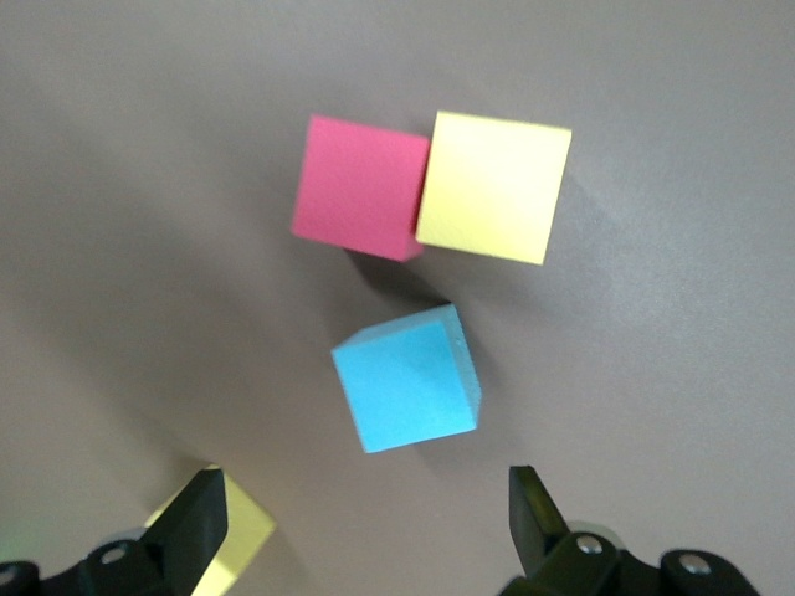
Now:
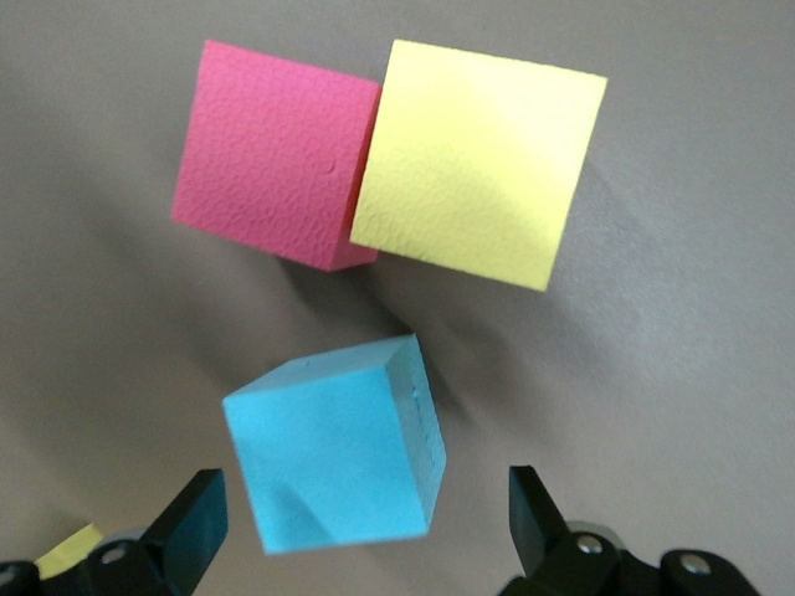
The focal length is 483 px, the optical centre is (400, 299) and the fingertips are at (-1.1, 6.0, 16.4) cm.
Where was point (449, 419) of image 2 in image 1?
[479, 362]
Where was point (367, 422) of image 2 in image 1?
[432, 358]
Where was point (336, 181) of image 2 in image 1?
[404, 203]
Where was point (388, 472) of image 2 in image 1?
[448, 391]
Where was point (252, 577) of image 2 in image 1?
[348, 481]
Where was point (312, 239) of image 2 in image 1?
[389, 240]
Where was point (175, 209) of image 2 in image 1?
[293, 225]
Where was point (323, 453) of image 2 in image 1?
[404, 381]
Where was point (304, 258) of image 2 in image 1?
[384, 253]
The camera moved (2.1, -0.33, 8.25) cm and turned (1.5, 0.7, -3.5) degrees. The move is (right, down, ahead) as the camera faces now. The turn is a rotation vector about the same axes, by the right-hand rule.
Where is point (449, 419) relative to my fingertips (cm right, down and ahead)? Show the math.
Same point in image 1: (479, 362)
Lens distortion: small
Corrected for the turn = (479, 362) rotated by (-1.5, -0.7, 3.5) degrees = (469, 379)
Disparity in y = 379 - 419 = -40 px
Pixels from centre = 379 - 299 = 80 px
Depth = (focal length * move down - pixels from centre * move ahead) / disparity = (483 * (-0.33) - 80 * 8.25) / (-40) = (-159.39 - 660) / (-40) = -819.39 / (-40) = 20.5 cm
Right of the camera = (x - centre x) * depth / focal length = (449 - 400) * 20.5 / 483 = 2.1 cm
Down from the camera = (y - centre y) * depth / focal length = (419 - 299) * 20.5 / 483 = 5.1 cm
Offset = (right, down, depth) - fingertips = (2.1, 5.1, 20.5) - (-1.1, 6.0, 16.4) = (3.2, -0.9, 4.1) cm
Between the fingers? no
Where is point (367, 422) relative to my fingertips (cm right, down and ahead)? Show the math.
Same point in image 1: (432, 358)
Lens distortion: small
Corrected for the turn = (432, 358) rotated by (-1.5, -0.7, 3.5) degrees = (422, 372)
Disparity in x = 422 - 367 = 55 px
Pixels from centre = 422 - 400 = 22 px
Depth = (focal length * move right - pixels from centre * move ahead) / disparity = (483 * 2.1 - 22 * 8.25) / 55 = (1014.3 - 181.5) / 55 = 832.8 / 55 = 15.1 cm
Right of the camera = (x - centre x) * depth / focal length = (367 - 400) * 15.1 / 483 = -1.0 cm
Down from the camera = (y - centre y) * depth / focal length = (422 - 299) * 15.1 / 483 = 3.8 cm
Offset = (right, down, depth) - fingertips = (-1.0, 3.8, 15.1) - (-1.1, 6.0, 16.4) = (0.1, -2.2, -1.3) cm
Between the fingers? no
